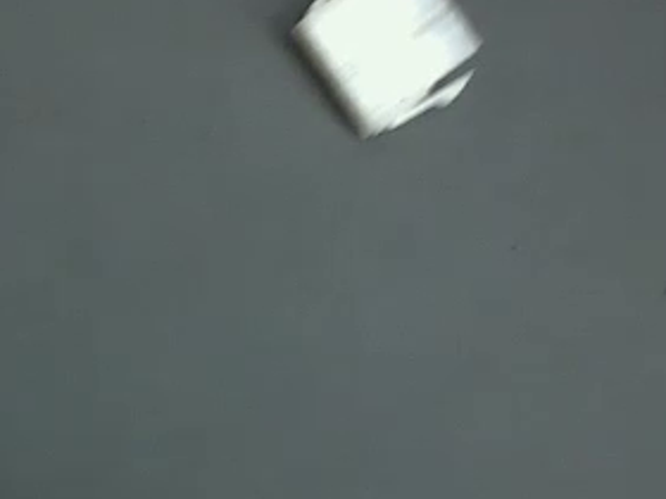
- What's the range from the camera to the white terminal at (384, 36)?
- around 26.7cm
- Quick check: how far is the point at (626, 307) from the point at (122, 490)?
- around 10.4cm
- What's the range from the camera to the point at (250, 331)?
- around 27.3cm
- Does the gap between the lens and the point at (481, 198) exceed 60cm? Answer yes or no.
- no
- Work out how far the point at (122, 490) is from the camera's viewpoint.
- around 26.7cm
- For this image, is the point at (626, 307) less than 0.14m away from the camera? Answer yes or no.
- no
